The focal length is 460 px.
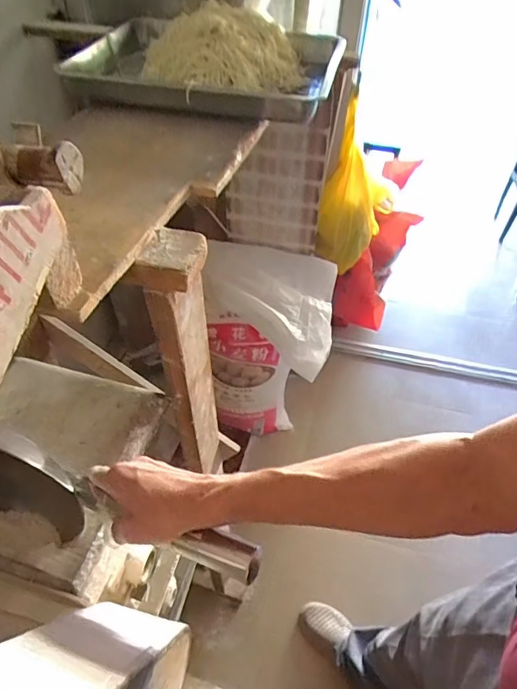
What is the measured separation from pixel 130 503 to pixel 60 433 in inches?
9.75

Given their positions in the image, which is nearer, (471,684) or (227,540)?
(227,540)

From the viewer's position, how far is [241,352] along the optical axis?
1.356m

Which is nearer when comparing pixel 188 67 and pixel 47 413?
pixel 47 413

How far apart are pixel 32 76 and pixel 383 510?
55.99 inches

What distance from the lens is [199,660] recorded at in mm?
1179

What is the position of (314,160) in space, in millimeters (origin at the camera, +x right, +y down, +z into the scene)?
(145, -477, 1224)

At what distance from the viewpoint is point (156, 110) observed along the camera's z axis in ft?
2.547

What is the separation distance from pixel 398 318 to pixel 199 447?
58.56 inches

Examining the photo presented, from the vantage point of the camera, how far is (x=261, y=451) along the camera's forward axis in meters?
1.677

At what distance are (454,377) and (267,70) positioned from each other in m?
1.378

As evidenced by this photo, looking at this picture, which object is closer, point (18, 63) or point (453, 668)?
point (453, 668)

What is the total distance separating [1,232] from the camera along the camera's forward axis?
13.16 inches

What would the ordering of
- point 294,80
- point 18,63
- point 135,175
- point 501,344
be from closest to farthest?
point 135,175
point 294,80
point 18,63
point 501,344

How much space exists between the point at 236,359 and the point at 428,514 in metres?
1.002

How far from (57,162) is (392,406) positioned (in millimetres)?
1577

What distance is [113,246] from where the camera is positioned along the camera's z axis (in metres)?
0.533

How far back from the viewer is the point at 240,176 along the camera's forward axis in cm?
129.7

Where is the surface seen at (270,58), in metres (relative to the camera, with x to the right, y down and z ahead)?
(0.022, -0.551, 0.915)

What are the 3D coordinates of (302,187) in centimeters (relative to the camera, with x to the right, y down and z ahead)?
(11.7, -42.5, 127.3)

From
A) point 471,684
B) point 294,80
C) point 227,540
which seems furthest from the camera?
point 294,80

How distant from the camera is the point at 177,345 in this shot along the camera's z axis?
1.997ft

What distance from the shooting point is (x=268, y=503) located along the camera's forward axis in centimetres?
41.0
